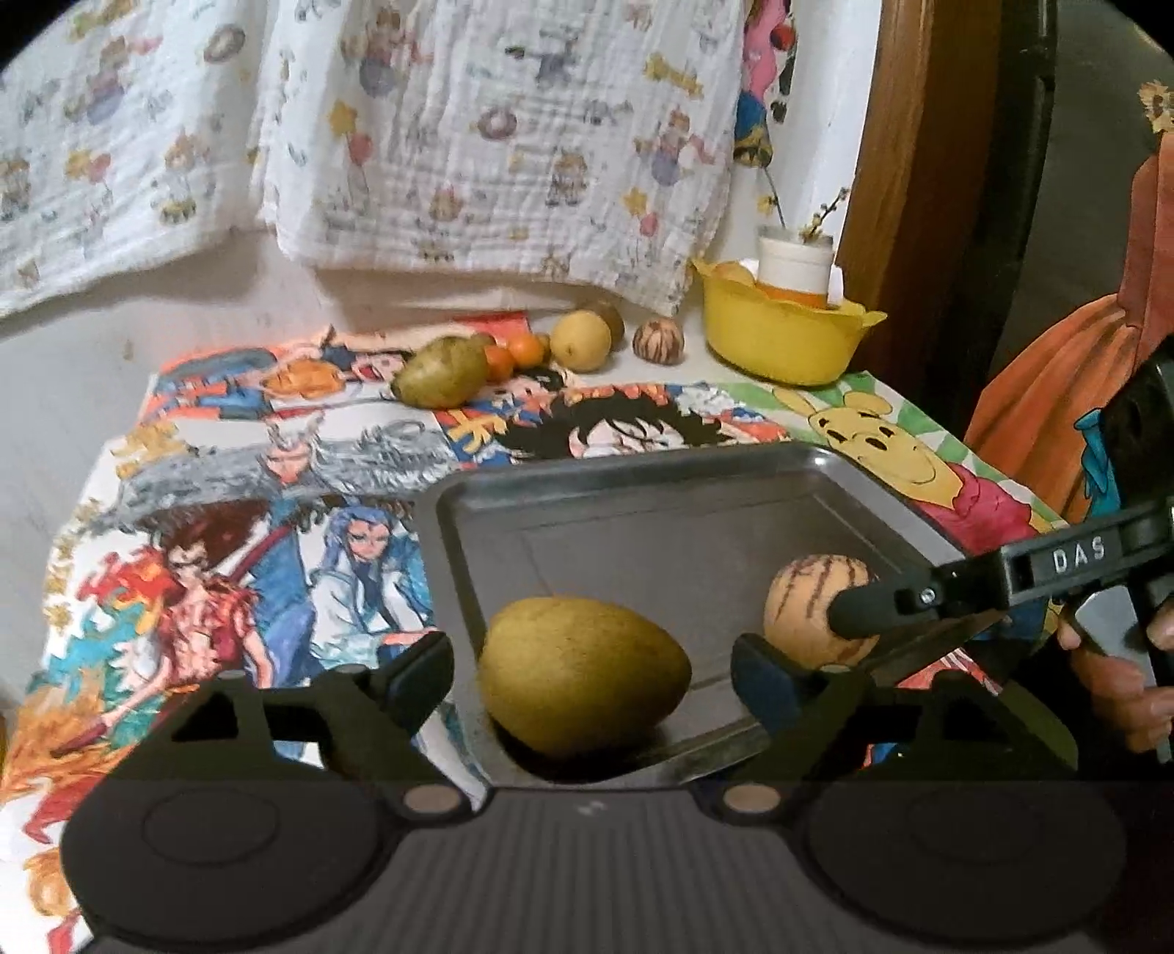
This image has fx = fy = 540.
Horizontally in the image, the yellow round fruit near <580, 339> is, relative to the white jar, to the left.
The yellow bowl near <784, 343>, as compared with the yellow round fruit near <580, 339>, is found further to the right in the image.
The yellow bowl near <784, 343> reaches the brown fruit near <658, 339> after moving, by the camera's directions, 4.9 inches left, 0.2 inches up and 1.1 inches forward.
